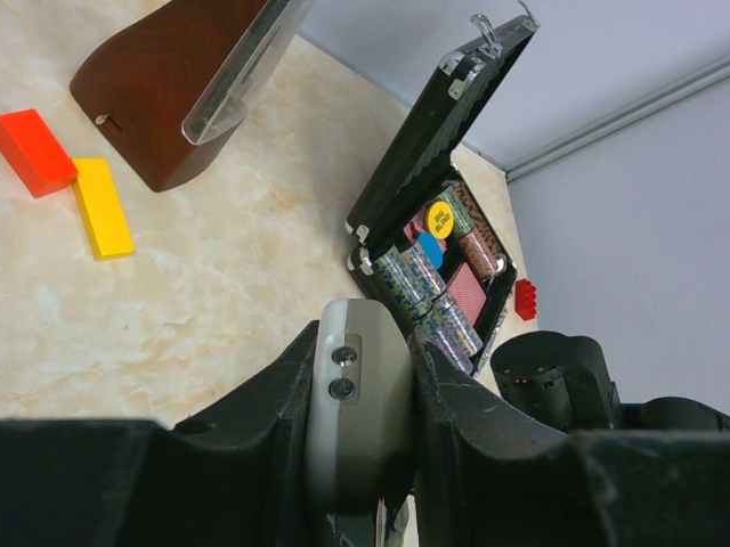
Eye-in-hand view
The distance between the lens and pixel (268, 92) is 54.6 centimetres.
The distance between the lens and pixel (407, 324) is 54.4 centimetres.
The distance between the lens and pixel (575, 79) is 79.4 centimetres.
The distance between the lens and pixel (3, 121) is 31.5 centimetres.
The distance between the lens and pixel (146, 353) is 35.8 centimetres.
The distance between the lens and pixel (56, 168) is 33.0 centimetres.
